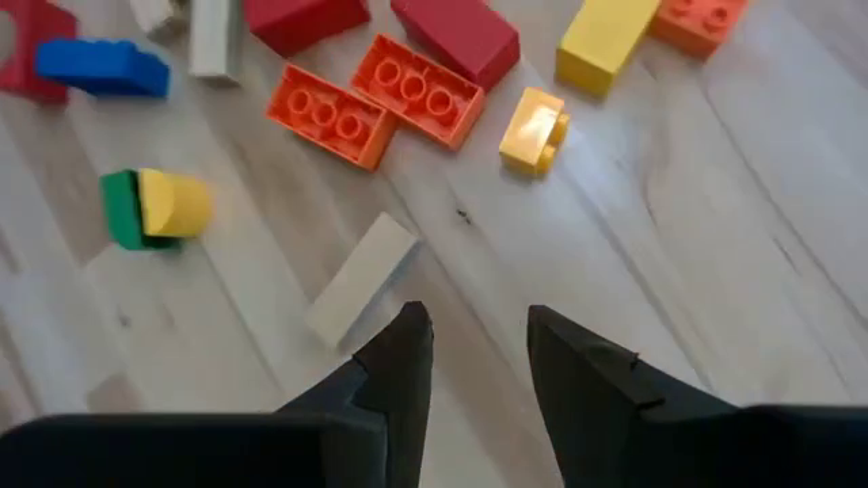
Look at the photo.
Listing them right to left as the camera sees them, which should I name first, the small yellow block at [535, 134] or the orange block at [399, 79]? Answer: the small yellow block
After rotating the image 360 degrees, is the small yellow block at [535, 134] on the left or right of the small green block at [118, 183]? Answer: right
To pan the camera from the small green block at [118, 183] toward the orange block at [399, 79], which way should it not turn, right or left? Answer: left
